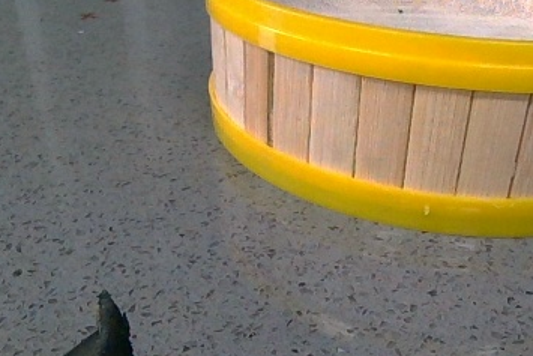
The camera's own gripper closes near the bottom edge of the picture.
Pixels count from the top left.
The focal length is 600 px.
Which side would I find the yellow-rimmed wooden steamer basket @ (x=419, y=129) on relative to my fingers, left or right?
The answer is right.
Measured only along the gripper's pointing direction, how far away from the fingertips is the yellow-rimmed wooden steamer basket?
About 0.105 metres, forward only.
